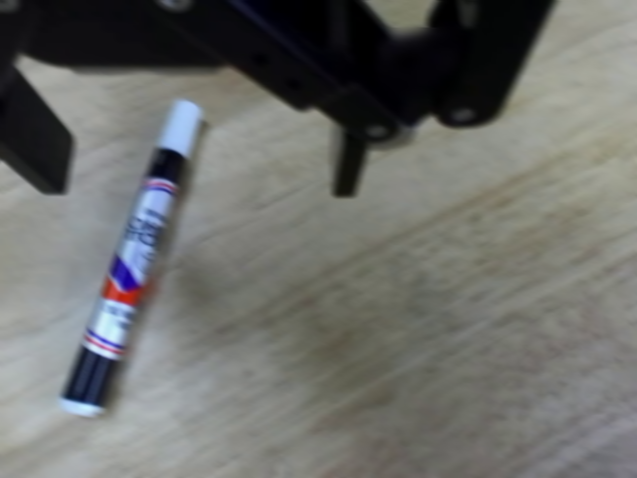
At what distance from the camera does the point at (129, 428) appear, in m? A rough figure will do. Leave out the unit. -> 0.19
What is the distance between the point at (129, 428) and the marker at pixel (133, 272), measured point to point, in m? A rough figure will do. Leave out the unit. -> 0.06
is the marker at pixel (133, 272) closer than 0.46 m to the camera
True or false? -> True.
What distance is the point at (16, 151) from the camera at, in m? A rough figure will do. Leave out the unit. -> 0.12
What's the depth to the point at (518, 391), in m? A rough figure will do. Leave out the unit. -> 0.20
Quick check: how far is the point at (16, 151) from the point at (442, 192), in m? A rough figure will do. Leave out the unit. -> 0.17
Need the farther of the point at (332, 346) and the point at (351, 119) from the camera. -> point at (332, 346)
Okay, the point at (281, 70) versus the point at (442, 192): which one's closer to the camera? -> point at (281, 70)
